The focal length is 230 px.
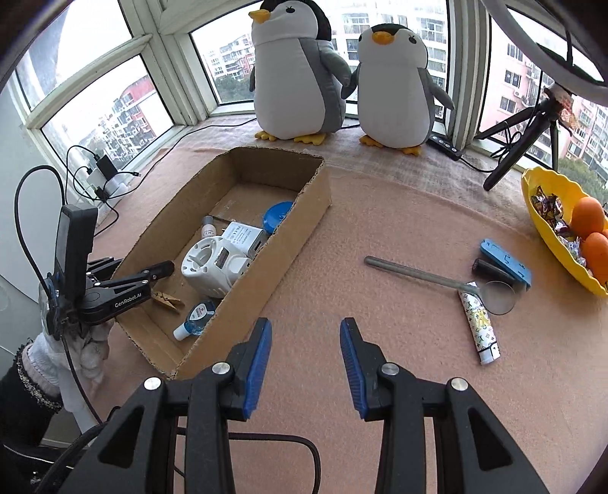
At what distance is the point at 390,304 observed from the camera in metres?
0.209

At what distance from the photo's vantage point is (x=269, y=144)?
0.406m

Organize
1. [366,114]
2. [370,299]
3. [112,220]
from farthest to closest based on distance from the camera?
[112,220] → [366,114] → [370,299]

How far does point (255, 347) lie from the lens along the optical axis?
0.091 meters

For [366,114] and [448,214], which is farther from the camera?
[366,114]

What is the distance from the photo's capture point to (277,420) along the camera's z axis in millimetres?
171

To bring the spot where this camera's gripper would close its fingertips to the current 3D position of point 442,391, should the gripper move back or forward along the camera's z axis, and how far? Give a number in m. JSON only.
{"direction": "back", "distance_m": 0.067}

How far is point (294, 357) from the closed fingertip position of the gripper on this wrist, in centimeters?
8.5

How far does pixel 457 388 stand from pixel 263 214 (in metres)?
0.273

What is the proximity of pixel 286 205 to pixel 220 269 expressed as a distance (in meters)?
0.113

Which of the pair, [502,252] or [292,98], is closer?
[502,252]

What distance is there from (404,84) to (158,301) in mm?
428

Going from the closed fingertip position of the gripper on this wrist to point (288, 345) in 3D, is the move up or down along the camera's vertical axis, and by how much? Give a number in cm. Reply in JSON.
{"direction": "down", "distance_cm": 3.8}

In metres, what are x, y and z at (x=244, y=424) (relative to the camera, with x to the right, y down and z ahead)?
(-0.055, 0.145, 0.172)

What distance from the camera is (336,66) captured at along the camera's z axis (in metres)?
0.272

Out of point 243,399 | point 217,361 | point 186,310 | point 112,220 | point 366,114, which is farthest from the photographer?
point 112,220

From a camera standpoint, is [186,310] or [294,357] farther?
[186,310]

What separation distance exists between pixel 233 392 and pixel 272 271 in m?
0.149

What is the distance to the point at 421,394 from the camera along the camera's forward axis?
0.206 feet

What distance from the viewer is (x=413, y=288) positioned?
0.692 feet

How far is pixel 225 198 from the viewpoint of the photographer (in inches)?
12.78

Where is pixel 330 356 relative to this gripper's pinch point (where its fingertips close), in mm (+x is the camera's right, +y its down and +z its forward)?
(21, 45, 65)

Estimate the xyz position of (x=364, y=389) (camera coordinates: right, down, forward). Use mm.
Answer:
(19, 40, 66)

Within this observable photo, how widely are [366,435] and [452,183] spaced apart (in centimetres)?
32.7

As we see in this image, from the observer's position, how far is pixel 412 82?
22.5 centimetres

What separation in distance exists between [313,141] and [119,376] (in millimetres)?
475

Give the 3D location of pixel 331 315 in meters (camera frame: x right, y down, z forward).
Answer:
(0.024, 0.048, 0.214)
